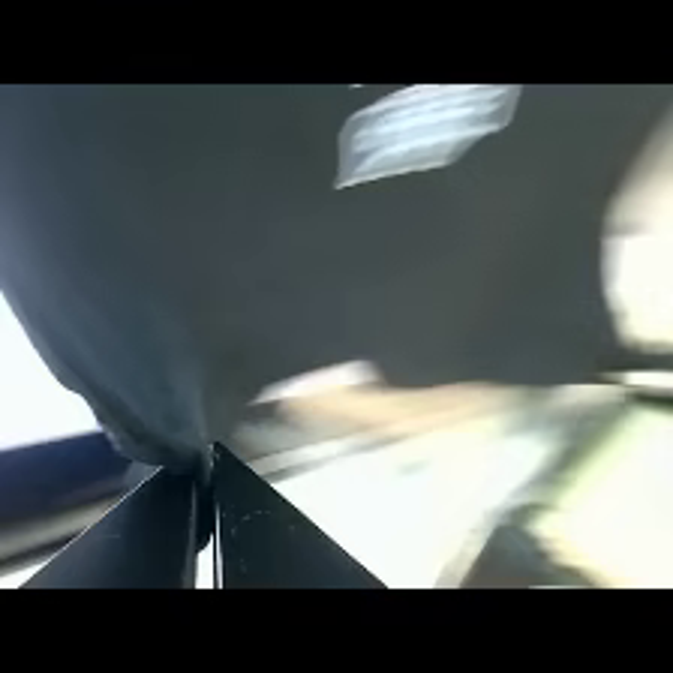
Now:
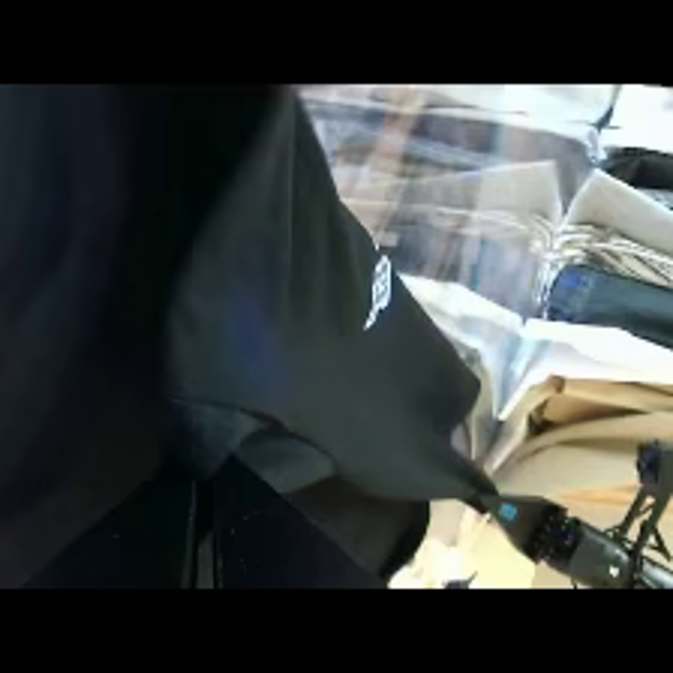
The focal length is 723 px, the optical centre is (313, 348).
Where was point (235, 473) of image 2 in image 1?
on the gripper
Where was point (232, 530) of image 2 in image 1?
on the gripper
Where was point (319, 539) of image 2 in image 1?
on the gripper
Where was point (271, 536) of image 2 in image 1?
on the gripper
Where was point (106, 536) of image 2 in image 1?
on the gripper
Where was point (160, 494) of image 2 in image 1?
on the gripper
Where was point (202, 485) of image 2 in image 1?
on the gripper
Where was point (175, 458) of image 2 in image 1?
on the gripper
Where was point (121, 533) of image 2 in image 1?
on the gripper
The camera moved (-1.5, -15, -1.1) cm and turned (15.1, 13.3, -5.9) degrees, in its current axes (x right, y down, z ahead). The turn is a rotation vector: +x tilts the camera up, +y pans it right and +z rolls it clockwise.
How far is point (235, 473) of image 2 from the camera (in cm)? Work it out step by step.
In image 1: it moves with the camera, so can't triangulate
Depth by eye ≈ 14.3 cm
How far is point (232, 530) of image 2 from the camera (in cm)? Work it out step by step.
In image 1: it moves with the camera, so can't triangulate
Depth by eye ≈ 11.8 cm
